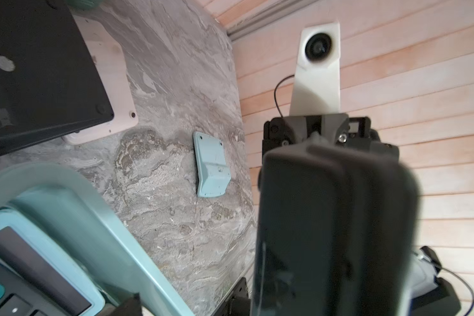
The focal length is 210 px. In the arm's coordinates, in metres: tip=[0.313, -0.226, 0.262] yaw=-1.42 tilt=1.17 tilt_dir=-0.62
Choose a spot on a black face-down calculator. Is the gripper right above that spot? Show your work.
Black face-down calculator: pixel (7, 68)
Spot straight below the gripper: (58, 274)
Gap right in the image ≈ -0.052 m
Gap up in the image ≈ 0.165 m
Image right, in the arm's axes = (cos(yaw), sin(yaw)) = (cos(-1.42), sin(-1.42)) = (0.150, -0.989)
Image up, in the arm's axes = (-sin(yaw), cos(yaw)) = (0.989, 0.150)
Move = gap right * image right + gap up * image up = -0.052 * (0.150, -0.989) + 0.165 * (0.989, 0.150) = (0.155, 0.076) m
Goal = tip + move = (0.313, -0.226) + (0.155, 0.076) = (0.468, -0.150) m
Distance to move = sqrt(0.155^2 + 0.076^2) = 0.173 m
Lined up (within 0.02 m)? 0.173 >= 0.02, so no
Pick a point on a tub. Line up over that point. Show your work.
Tub: pixel (152, 269)
Spot straight below the gripper: (58, 274)
Gap right in the image ≈ 0.050 m
Gap up in the image ≈ 0.003 m
Image right, in the arm's axes = (cos(yaw), sin(yaw)) = (cos(-1.42), sin(-1.42)) = (0.150, -0.989)
Image up, in the arm's axes = (-sin(yaw), cos(yaw)) = (0.989, 0.150)
Move = gap right * image right + gap up * image up = 0.050 * (0.150, -0.989) + 0.003 * (0.989, 0.150) = (0.010, -0.049) m
Goal = tip + move = (0.313, -0.226) + (0.010, -0.049) = (0.323, -0.275) m
Distance to move = sqrt(0.010^2 + (-0.049)^2) = 0.050 m
Lined up already (within 0.02 m)? 0.050 >= 0.02, so no
